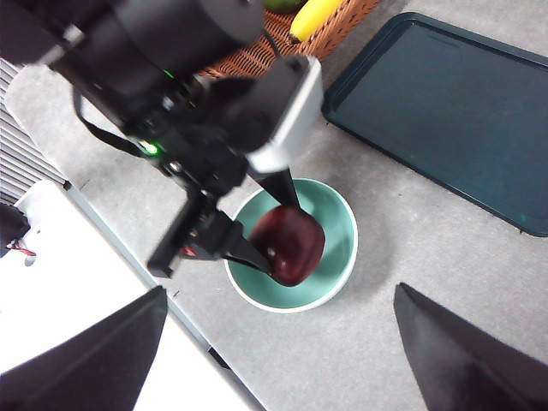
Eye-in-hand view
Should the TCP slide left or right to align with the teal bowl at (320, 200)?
Right.
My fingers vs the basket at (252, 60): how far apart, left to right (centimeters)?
Left 3.7 cm.
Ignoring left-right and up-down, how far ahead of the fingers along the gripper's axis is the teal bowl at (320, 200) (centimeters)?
Around 22.9 cm.
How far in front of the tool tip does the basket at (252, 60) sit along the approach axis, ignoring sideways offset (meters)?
Around 0.425 m.
